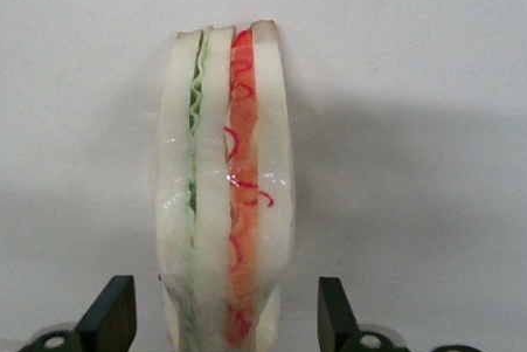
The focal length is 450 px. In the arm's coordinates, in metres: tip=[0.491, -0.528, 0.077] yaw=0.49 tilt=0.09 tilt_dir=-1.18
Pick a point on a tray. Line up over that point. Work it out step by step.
Tray: at (446, 96)
Where the gripper would land: (228, 294)
Offset right in the picture ≈ 0.101 m
Offset up in the picture ≈ 0.060 m
Picture right, in the arm's axes = (cos(yaw), sin(yaw)) = (cos(0.49), sin(0.49)) = (0.882, 0.471)
Picture up, in the arm's axes = (-sin(yaw), cos(yaw)) = (-0.471, 0.882)
Move = offset right · picture right + offset up · picture up = 0.101 · (0.882, 0.471) + 0.060 · (-0.471, 0.882) = (0.061, 0.100) m
New position = tip + move = (0.491, -0.528) + (0.061, 0.100) = (0.552, -0.428) m
Distance to move = √(0.061² + 0.100²) = 0.117 m
Already lined up (within 0.02 m)? 0.117 ≥ 0.02, so no
